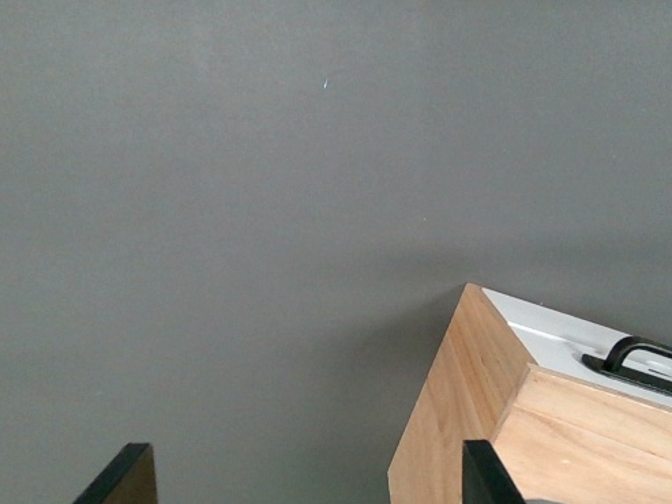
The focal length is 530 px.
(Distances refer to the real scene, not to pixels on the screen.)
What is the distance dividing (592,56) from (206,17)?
1.222 ft

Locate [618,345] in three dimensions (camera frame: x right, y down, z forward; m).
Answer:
(0.228, 0.076, 0.418)

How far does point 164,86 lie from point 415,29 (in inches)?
9.83

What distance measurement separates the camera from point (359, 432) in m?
0.616

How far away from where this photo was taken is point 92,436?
624mm

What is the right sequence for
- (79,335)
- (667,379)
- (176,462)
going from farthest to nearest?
(176,462) → (79,335) → (667,379)

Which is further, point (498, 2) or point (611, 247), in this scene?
point (611, 247)

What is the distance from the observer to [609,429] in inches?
14.72

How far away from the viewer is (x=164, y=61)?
52.2cm

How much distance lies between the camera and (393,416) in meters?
0.610

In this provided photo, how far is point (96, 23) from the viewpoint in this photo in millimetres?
515

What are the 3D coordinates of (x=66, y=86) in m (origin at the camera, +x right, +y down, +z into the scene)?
(-0.266, -0.163, 0.529)

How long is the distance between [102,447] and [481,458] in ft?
2.021

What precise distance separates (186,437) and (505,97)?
52.0 cm

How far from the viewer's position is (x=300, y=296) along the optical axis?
57.7 cm

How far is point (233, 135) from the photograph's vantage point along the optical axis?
537 mm

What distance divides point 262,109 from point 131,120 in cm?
13.2

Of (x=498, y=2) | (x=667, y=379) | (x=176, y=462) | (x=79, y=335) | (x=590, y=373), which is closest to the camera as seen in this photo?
(x=590, y=373)

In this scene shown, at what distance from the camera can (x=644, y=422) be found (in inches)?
14.62

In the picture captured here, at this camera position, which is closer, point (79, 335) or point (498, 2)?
point (498, 2)

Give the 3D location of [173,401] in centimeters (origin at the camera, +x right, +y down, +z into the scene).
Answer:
(-18.9, 17.5, 61.1)

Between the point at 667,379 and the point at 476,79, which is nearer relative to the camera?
the point at 667,379

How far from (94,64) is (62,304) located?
10.13 inches
